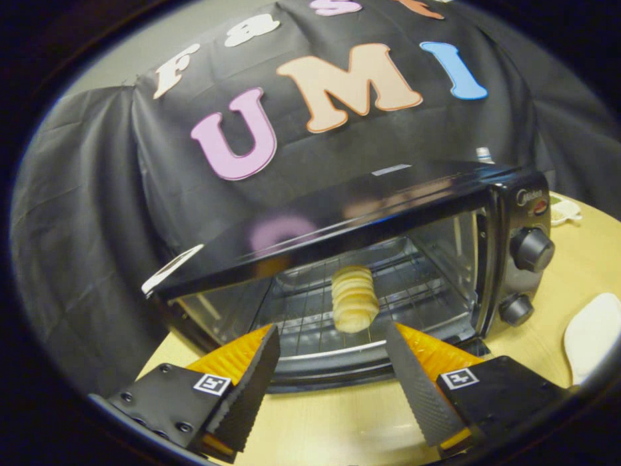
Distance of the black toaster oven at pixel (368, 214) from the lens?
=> About 125 mm.
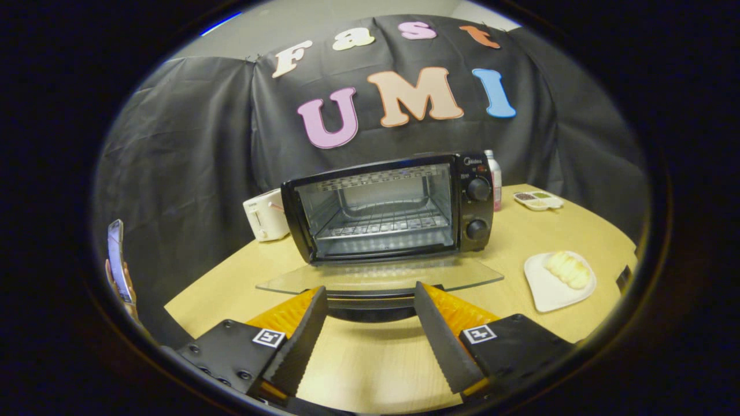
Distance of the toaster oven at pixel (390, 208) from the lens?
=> About 527 mm.
